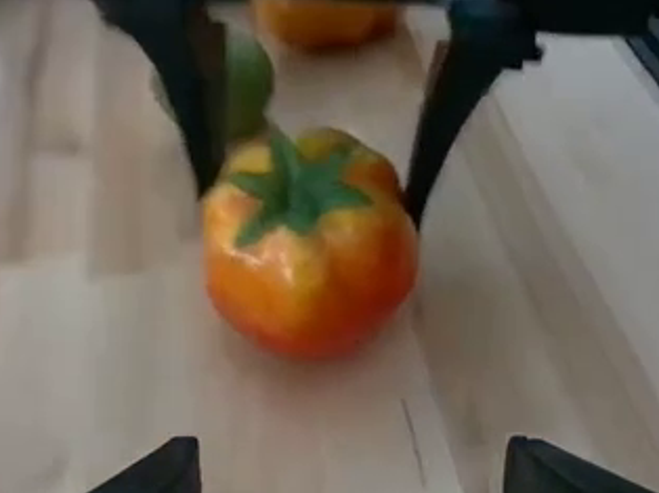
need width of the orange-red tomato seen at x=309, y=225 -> approx. 7.1 centimetres
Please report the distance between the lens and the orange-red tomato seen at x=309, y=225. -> approx. 21.8 centimetres
